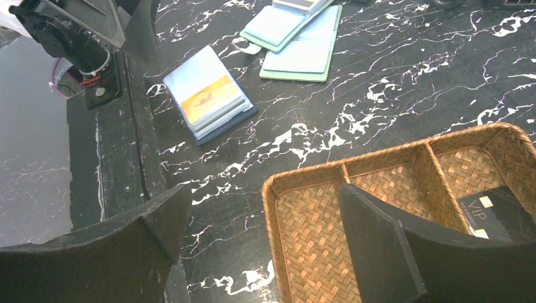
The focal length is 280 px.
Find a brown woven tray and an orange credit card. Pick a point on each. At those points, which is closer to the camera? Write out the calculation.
Brown woven tray: pixel (423, 173), depth ≈ 28.9 cm
Orange credit card: pixel (215, 95), depth ≈ 41.4 cm
Comparison: 28.9 < 41.4
Closer: brown woven tray
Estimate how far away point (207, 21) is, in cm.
52.2
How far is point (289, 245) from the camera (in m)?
0.31
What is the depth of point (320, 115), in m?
0.38
